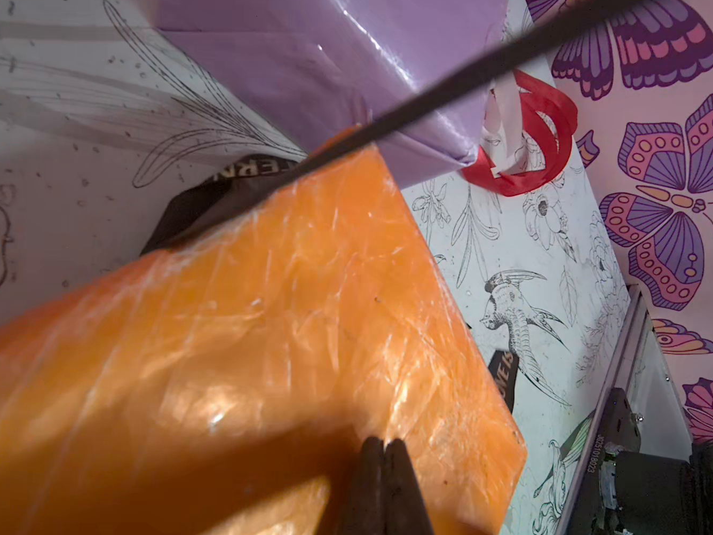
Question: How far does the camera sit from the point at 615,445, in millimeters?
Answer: 335 mm.

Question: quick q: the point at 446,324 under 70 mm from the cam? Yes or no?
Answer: No.

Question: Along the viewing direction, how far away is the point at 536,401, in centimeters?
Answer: 29.2 cm.

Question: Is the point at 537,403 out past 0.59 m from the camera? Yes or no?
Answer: No.

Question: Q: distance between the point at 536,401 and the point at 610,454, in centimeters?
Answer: 11.2 cm.

